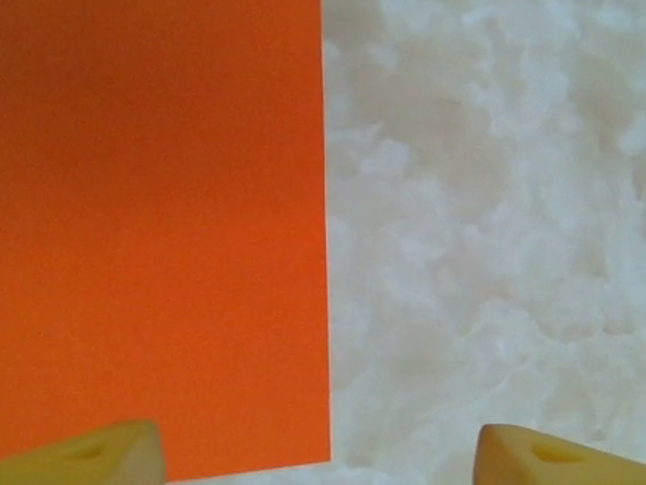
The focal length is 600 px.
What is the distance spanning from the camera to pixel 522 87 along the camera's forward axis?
9.96 inches

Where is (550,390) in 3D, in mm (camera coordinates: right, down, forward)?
(91, 60, 244)

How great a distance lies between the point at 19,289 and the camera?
0.555 feet

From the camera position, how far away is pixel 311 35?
21.5cm

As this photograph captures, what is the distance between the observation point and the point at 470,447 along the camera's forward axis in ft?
0.74

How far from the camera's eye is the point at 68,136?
0.18 metres

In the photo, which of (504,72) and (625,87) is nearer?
(504,72)

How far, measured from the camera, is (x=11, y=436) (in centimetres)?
16.5

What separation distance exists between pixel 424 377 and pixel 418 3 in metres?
0.14

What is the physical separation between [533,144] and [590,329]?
0.08 metres

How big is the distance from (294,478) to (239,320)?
0.180 feet

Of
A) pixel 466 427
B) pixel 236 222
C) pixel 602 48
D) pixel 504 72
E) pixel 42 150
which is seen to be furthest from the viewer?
pixel 602 48

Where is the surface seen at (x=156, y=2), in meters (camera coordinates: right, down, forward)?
(-0.054, -0.078, 0.193)

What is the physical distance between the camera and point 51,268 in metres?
0.17

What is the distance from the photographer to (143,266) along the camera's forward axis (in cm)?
18.4

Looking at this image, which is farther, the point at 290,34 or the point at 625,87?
the point at 625,87

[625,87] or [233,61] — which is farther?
[625,87]

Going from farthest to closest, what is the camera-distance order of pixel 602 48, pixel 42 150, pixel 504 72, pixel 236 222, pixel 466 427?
pixel 602 48, pixel 504 72, pixel 466 427, pixel 236 222, pixel 42 150

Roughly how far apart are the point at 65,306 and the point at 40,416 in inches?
1.23

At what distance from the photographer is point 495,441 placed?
0.281ft

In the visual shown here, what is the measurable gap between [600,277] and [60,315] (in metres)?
0.21

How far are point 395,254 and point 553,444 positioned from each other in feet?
0.45

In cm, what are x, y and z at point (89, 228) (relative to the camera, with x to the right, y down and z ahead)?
(-7.0, -0.4, 17.8)
